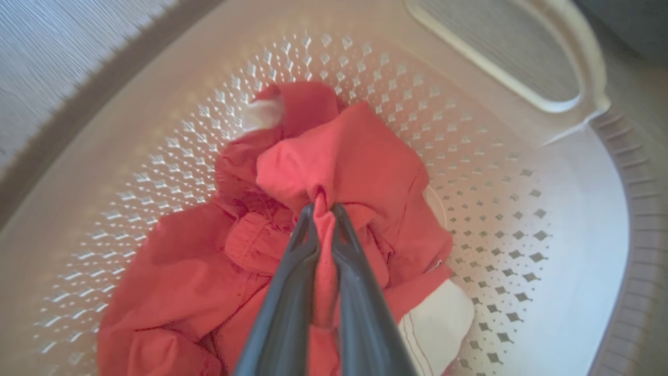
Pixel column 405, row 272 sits 16.8 cm from the camera.
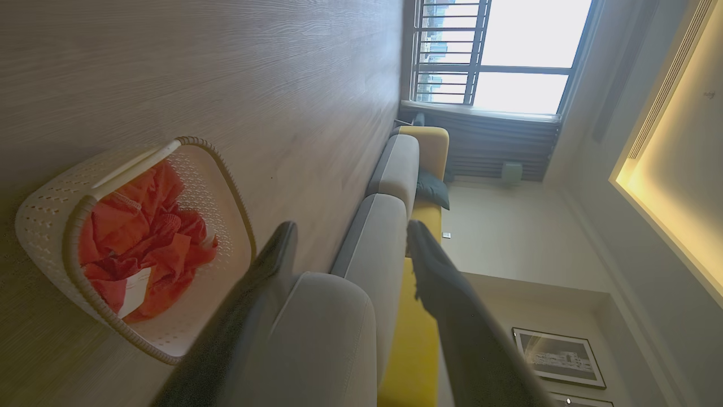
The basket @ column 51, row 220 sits 26.2 cm from the camera.
